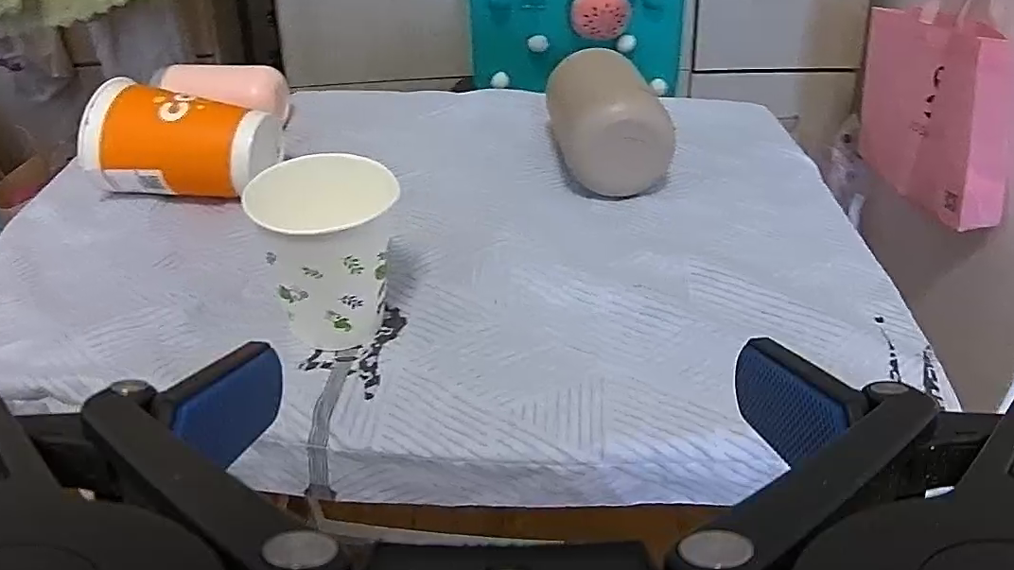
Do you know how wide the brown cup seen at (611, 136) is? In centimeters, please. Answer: That'd be about 7.9 cm.
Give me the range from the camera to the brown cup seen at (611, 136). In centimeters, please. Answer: That's 44.3 cm.
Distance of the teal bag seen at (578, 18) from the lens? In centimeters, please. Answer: Depth: 89.8 cm.
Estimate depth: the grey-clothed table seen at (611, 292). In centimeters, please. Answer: Depth: 38.0 cm.
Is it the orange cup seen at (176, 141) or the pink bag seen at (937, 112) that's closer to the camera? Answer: Going with the orange cup.
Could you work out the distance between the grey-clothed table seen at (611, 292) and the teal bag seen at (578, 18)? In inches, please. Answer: Around 23.2 in.
